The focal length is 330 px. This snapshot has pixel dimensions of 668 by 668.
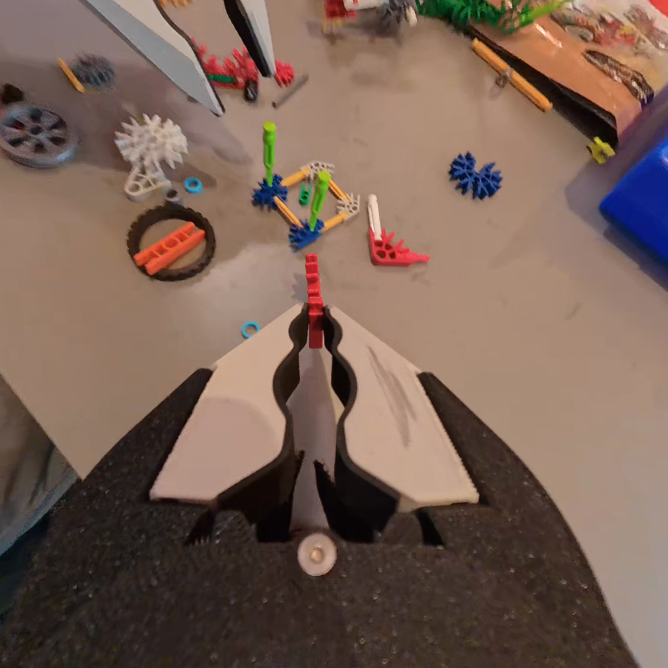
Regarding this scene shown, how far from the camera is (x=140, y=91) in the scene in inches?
8.33

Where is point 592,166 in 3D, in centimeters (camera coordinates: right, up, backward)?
(20.1, 13.0, -27.4)

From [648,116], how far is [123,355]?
1.489 feet

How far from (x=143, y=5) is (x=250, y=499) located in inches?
6.78

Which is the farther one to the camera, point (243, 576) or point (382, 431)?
point (382, 431)

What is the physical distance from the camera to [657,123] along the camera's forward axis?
0.310 meters

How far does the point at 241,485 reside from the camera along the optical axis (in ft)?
0.208

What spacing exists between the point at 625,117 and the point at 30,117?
0.413 meters

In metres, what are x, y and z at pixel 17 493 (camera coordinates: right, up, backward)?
(-0.225, -0.114, -0.220)

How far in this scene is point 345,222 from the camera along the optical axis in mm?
210

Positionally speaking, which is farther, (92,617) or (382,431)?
(382,431)

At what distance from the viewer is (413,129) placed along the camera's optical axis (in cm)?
24.9

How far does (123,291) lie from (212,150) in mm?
107

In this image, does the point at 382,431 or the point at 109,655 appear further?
the point at 382,431

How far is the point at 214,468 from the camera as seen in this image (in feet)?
0.218

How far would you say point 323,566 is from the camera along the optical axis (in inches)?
1.99

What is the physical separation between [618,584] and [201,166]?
1.048 feet

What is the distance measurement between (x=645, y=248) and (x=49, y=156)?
39.0 cm

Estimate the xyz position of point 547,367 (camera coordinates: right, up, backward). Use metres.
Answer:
(0.126, -0.021, -0.203)

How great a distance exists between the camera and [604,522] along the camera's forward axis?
17.7cm

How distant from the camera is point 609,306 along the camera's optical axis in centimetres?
22.8
